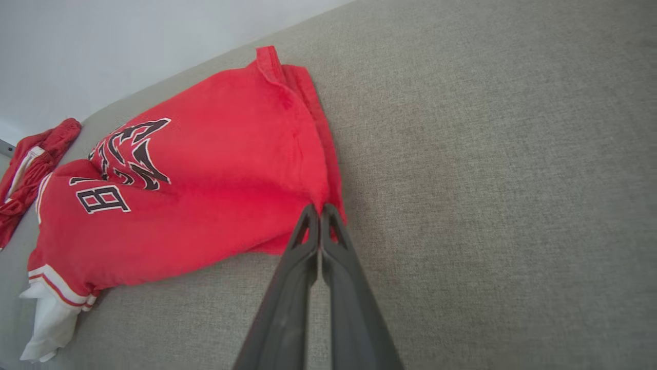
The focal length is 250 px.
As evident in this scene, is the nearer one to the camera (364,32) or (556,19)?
(556,19)

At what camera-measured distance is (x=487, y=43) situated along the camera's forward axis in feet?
0.618

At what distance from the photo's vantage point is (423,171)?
15.7 centimetres

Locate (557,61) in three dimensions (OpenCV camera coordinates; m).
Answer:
(0.154, -0.083, 0.161)

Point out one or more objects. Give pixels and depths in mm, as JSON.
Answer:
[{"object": "red garment", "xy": [205, 195], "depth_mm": 200}]

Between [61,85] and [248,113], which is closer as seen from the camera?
[248,113]

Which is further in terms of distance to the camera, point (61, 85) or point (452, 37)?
point (61, 85)

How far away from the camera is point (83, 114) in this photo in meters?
0.722

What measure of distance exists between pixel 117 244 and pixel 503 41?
349 mm

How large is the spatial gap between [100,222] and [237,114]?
16.6 cm

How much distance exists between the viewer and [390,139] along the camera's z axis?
0.175m

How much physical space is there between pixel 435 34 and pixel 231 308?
10.47 inches

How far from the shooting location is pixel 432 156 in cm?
15.9

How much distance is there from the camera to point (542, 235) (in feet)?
0.399

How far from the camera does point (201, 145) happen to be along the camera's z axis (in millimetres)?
193

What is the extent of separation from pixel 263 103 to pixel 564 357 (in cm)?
23.0

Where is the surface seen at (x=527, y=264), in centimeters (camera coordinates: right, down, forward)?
(9.6, 3.9, 11.9)

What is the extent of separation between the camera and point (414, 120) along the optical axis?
6.91 inches
